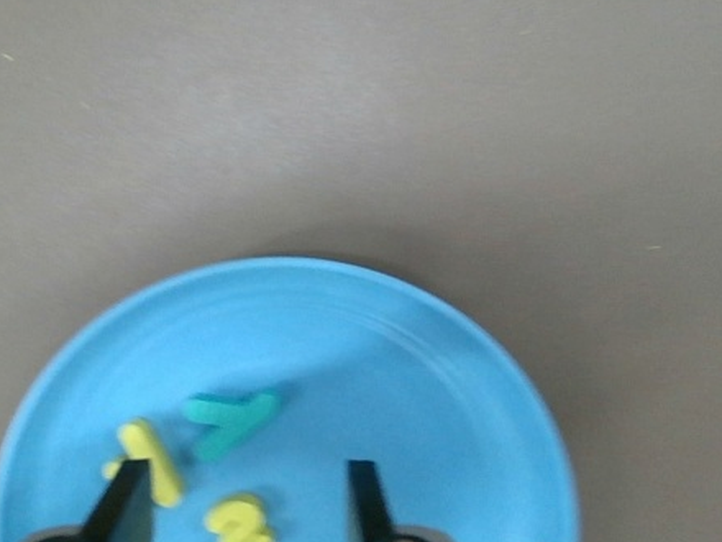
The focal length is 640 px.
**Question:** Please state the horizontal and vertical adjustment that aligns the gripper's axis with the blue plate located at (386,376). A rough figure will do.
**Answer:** 2 in to the right, 0 in up

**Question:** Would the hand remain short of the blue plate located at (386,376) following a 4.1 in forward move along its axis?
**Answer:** no

